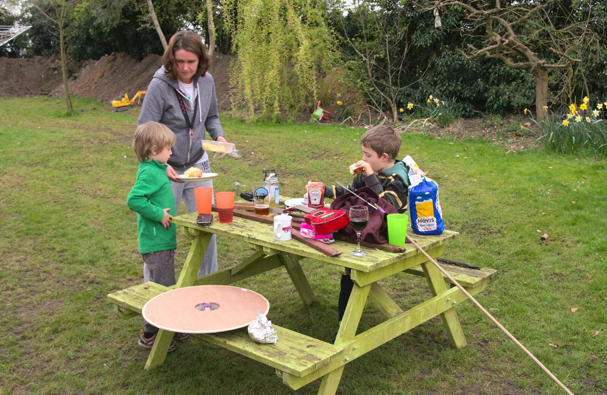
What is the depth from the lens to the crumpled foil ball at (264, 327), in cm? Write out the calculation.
Opposite edges: (259, 311), (259, 343)
True size across the line of sight ≈ 16.0 cm
Size in pixels = 343 − 311 = 32 px
Focal length ≈ 530 px
Distance = focal length × true size / size in pixels = 530 × 16.0 / 32 = 265.0 cm
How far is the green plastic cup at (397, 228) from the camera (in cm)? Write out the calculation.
Opposite edges: (397, 213), (398, 245)
True size across the line of sight ≈ 17.9 cm
Size in pixels = √((398 − 397)² + (245 − 213)²) = 32 px
Distance = focal length × true size / size in pixels = 530 × 17.9 / 32 = 296.5 cm
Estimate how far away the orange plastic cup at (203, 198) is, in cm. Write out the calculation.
Opposite edges: (203, 186), (203, 213)
True size across the line of sight ≈ 17.4 cm
Size in pixels = 213 − 186 = 27 px
Distance = focal length × true size / size in pixels = 530 × 17.4 / 27 = 341.6 cm
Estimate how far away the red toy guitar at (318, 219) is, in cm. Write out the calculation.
Opposite edges: (294, 208), (348, 214)
True size across the line of sight ≈ 30.2 cm
Size in pixels = √((348 − 294)² + (214 − 208)²) = 54 px
Distance = focal length × true size / size in pixels = 530 × 30.2 / 54 = 296.4 cm
